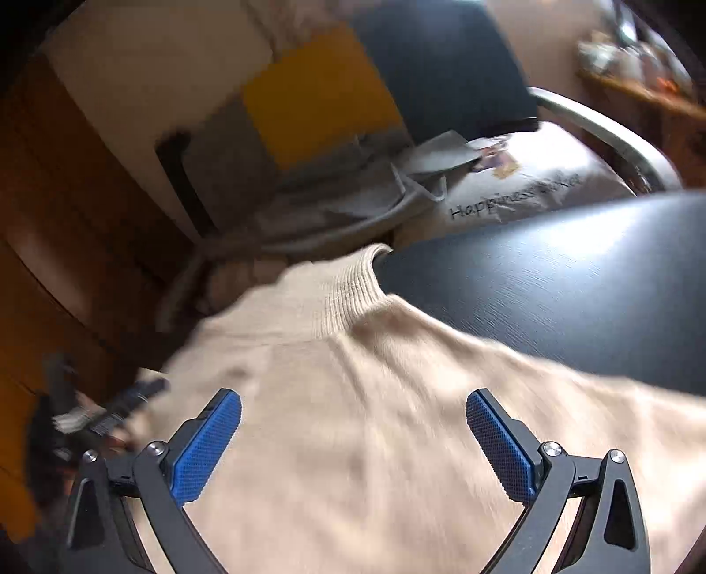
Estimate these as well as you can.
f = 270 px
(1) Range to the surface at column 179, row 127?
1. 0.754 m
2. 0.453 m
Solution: 1
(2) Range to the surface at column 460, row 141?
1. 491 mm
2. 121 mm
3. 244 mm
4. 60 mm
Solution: 1
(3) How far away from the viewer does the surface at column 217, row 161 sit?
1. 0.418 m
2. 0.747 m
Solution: 2
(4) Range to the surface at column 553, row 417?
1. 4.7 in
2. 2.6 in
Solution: 1
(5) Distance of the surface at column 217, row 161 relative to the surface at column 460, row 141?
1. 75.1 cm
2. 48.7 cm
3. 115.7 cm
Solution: 1
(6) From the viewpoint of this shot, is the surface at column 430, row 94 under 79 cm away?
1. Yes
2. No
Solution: 1
